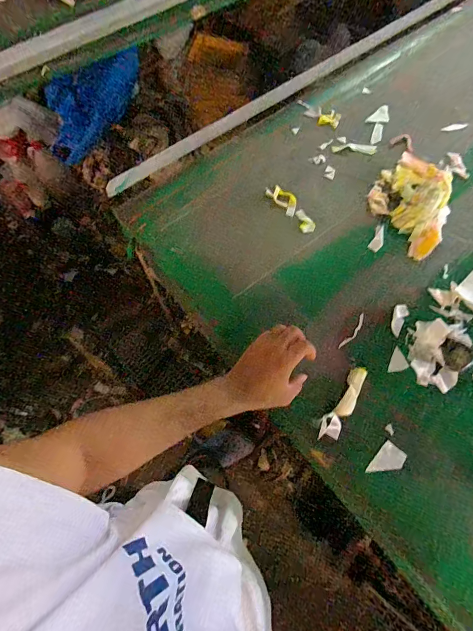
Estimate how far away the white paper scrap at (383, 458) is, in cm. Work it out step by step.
Opposite edges: (390, 441), (366, 473)
Real span ≈ 6.5 cm
Span in the image = √((390 − 366)² + (473 − 441)²) = 40 px
Focal length ≈ 360 px
Distance = focal length × real span ÷ span in the image = 360 × 6.5 ÷ 40 = 58.5 cm
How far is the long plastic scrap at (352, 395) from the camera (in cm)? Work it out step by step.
Opposite edges: (361, 367), (340, 417)
Real span ≈ 9.5 cm
Span in the image = √((361 − 340)² + (417 − 367)²) = 54 px
Distance = focal length × real span ÷ span in the image = 360 × 9.5 ÷ 54 = 63.3 cm
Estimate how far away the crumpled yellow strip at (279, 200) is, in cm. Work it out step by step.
Opposite edges: (265, 189), (293, 215)
Real span ≈ 8.5 cm
Span in the image = √((293 − 265)² + (215 − 189)²) = 38 px
Distance = focal length × real span ÷ span in the image = 360 × 8.5 ÷ 38 = 80.5 cm
